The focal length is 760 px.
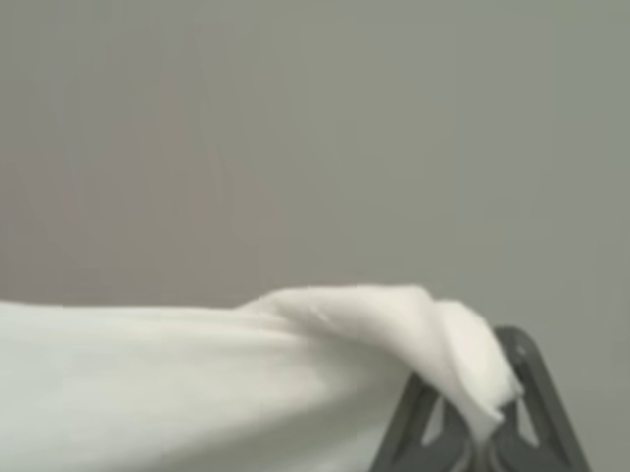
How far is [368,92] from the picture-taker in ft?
0.781

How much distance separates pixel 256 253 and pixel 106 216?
52mm

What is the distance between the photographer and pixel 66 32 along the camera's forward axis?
252 millimetres

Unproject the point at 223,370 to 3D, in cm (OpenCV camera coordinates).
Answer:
(-1.2, 1.8, 10.5)

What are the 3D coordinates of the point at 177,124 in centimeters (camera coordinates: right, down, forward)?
(-4.3, -3.5, 25.6)

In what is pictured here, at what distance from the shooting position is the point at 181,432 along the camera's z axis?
0.341 feet

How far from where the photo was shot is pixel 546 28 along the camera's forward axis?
21.9 cm

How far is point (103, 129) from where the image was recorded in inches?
10.29

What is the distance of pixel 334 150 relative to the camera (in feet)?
0.810

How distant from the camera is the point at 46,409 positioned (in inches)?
4.19

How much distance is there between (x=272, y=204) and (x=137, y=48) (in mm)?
63

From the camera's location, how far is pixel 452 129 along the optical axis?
0.236 meters

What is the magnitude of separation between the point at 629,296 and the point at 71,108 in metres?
0.194

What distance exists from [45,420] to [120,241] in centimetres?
17.2

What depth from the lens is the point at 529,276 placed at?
24.6 cm

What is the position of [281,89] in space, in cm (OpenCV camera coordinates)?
(-0.9, -4.6, 24.4)
